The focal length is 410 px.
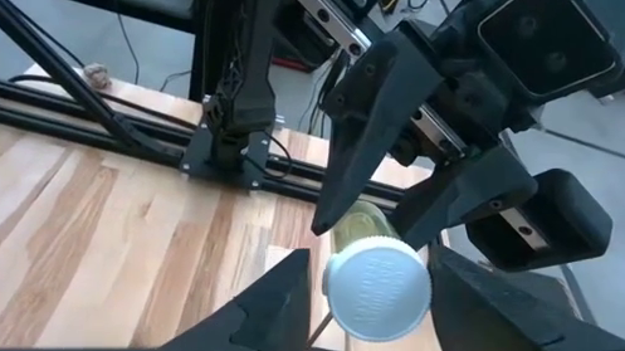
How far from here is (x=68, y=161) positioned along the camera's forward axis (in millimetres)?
600

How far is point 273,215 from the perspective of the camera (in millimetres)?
639

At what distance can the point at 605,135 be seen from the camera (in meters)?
3.301

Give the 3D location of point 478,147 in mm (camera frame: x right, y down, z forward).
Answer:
(77, -13, 187)

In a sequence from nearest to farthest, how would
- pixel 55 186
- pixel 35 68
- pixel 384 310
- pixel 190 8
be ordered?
pixel 384 310
pixel 55 186
pixel 35 68
pixel 190 8

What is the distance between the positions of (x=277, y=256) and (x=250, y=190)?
12.4 cm

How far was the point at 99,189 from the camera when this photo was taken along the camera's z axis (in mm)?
582

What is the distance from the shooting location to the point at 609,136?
330.3 cm

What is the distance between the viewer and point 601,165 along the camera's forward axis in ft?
9.730

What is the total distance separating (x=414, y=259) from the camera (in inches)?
3.99

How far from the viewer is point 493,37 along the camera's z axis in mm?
170

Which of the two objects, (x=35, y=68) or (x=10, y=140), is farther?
(x=35, y=68)

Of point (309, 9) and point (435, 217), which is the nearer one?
point (435, 217)

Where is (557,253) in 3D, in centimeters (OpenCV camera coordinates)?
(12.1, 3.8, 19.4)

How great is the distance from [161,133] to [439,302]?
2.127 feet

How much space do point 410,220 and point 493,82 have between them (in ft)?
0.239

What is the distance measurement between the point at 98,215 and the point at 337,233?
1.638 ft

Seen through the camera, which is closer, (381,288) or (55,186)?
(381,288)

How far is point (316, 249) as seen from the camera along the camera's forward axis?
616mm

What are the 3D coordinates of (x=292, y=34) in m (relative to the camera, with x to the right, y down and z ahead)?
(-0.010, -0.070, 0.208)

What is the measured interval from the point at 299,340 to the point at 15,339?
1.540 feet

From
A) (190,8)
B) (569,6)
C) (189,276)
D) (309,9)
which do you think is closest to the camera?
(569,6)

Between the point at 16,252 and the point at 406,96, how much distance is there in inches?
20.29
